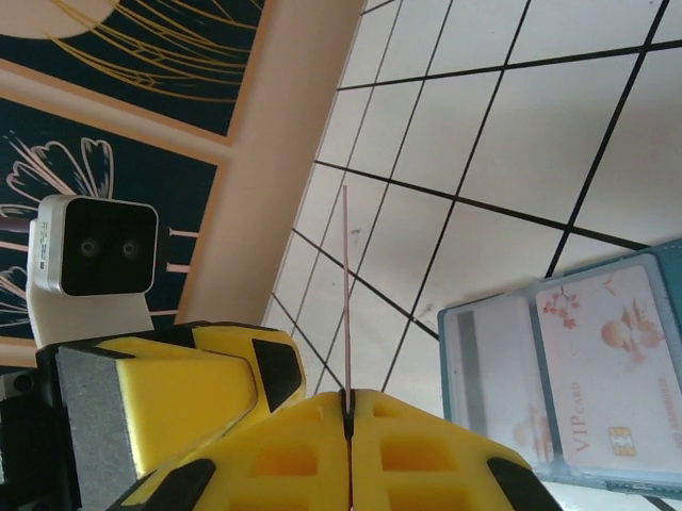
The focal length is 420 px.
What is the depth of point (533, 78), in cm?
28.0
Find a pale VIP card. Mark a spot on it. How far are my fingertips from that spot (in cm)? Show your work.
Where the fingertips would meet: pixel (349, 415), depth: about 9.3 cm
Pale VIP card: pixel (616, 393), depth: about 18.7 cm
Forward = object depth - fingertip depth = 18.7 - 9.3 = 9.4 cm
Right of the fingertips: about 12.2 cm
Down from the fingertips: about 2.5 cm
Straight-line distance = sqrt(forward^2 + right^2 + down^2) = sqrt(9.4^2 + 12.2^2 + 2.5^2) = 15.6 cm
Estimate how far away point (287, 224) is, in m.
0.64
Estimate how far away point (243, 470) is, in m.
0.06
